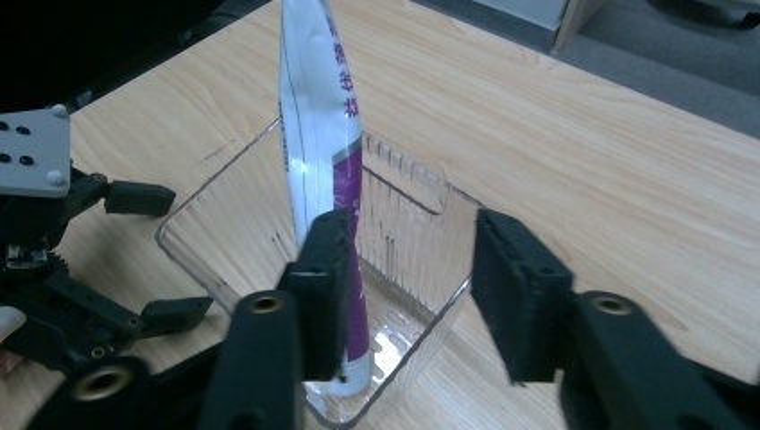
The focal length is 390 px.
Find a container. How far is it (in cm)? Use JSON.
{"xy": [224, 237], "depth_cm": 18.3}
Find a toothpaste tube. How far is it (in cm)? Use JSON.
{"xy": [318, 97], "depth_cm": 15.4}
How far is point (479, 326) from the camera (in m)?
0.234
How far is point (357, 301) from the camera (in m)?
0.181
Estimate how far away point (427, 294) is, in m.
0.224
